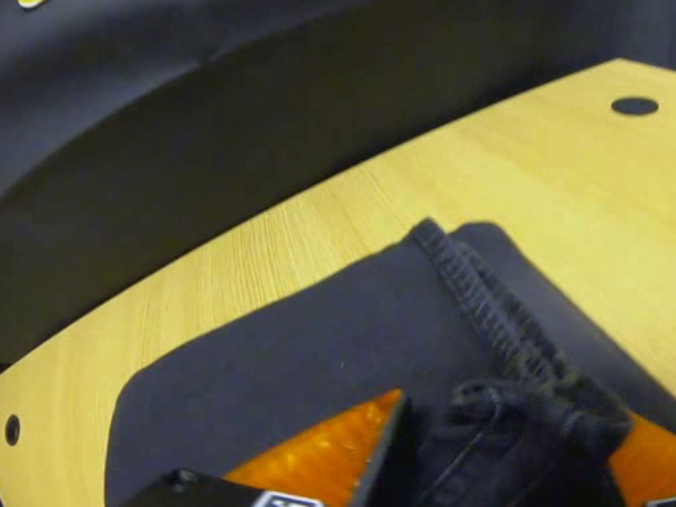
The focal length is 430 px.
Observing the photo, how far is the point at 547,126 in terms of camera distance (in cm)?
32.4

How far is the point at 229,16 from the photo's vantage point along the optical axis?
11.80 inches

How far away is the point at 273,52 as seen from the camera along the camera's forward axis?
332mm

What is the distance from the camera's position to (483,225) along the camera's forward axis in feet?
0.848

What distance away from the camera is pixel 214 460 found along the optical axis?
20.4 centimetres

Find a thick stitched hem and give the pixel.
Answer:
[479,302]

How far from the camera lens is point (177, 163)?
1.206 ft

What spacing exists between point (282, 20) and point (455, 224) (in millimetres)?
247

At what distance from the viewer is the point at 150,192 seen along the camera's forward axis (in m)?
0.374

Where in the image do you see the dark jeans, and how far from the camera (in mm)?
(289,356), 241 mm

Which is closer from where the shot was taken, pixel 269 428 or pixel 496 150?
pixel 269 428

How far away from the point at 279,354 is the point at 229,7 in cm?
30.1

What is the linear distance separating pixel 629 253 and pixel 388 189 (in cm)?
20.6

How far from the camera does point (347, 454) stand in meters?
0.107

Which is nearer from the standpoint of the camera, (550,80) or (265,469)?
(265,469)

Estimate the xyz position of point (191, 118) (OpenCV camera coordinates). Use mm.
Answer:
(-139, -127, 346)

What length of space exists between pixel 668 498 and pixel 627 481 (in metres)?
0.012

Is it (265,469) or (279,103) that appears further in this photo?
(279,103)

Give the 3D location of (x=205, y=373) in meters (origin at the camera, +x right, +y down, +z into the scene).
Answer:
(-0.092, 0.086, 0.260)
